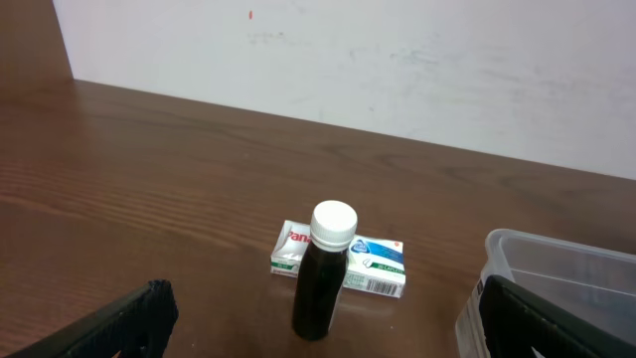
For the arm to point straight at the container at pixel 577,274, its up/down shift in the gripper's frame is 98 millimetres down.
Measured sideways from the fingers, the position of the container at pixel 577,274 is 196 millimetres to the right.
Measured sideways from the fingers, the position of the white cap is 10 millimetres to the right.
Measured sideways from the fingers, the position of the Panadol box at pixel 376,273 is 50 millimetres to the right.
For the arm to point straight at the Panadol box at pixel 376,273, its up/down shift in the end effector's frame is 125 millimetres down.
